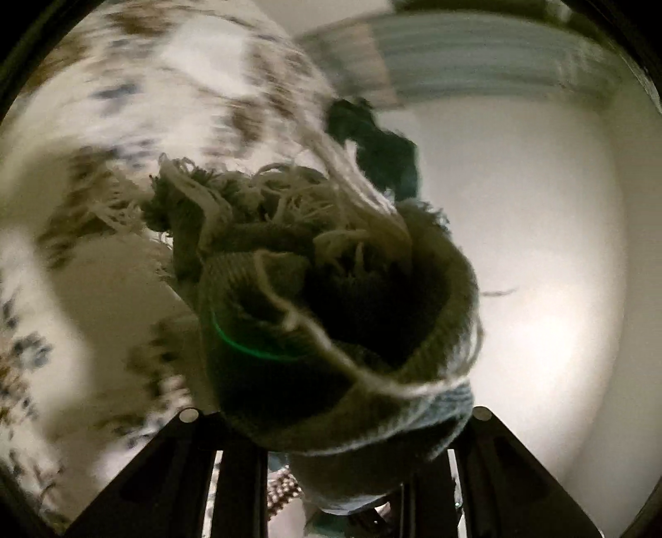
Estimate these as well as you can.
### Can you measure the pale wall seen at [538, 248] to pixel [515, 214]? I need it in millimeters. Tell me briefly.
About 296 millimeters apart.

### Please tell me whether the dark green cloth seen at [381, 145] or the pale wall seen at [538, 248] is farther from the camera. Answer in a sentence.
The pale wall is farther.

### how far past pixel [148, 421] is pixel [209, 138], depth-wise
I need it in millimeters. Tell me briefly.
Looks like 153 millimeters.

### Say which is nearer to the lens: pixel [515, 214] or pixel [298, 84]. Answer in a sentence.
Pixel [298, 84] is nearer the lens.

